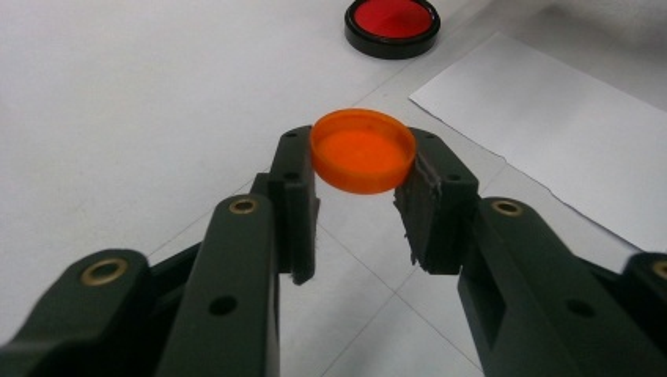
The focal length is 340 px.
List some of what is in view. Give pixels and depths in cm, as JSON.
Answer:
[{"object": "flat orange plastic cap", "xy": [362, 150], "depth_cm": 10.8}]

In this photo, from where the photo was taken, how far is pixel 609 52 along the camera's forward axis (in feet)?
0.80

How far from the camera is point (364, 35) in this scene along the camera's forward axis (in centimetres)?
23.4

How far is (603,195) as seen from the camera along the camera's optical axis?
0.581ft

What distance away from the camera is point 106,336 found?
0.05 metres

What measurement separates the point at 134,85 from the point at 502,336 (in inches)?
9.75

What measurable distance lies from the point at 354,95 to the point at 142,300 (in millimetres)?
184

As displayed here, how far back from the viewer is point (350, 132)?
11.5 cm

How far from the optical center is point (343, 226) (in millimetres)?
168

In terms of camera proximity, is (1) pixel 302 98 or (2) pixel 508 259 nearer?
(2) pixel 508 259

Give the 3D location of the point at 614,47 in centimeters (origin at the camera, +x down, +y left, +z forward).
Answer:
(-10.3, -20.4, 24.7)

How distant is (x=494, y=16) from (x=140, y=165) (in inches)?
10.95

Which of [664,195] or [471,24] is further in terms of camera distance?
[471,24]

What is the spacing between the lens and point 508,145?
0.20 meters

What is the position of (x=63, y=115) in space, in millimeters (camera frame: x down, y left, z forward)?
(-45, 166, 208)

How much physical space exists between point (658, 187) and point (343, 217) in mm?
168

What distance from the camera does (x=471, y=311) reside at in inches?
3.12

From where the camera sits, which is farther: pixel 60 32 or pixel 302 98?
pixel 60 32
